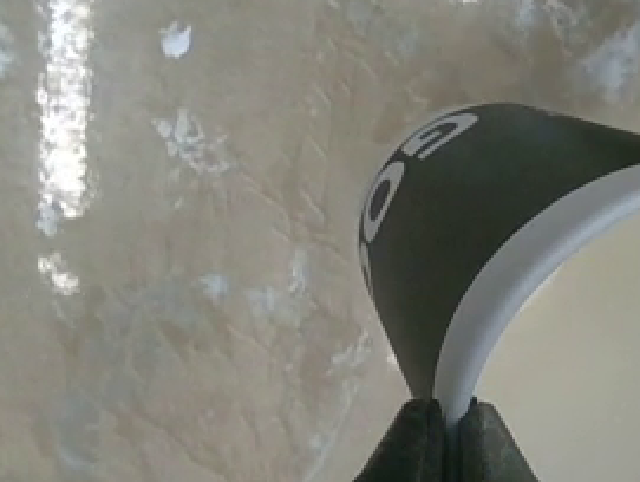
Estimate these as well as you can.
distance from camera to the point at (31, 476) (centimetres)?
33.4

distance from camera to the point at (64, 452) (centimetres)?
33.1

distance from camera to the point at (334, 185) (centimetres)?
30.1

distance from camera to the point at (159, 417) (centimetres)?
32.7

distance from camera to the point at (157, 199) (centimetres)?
30.4

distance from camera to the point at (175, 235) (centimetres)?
30.7

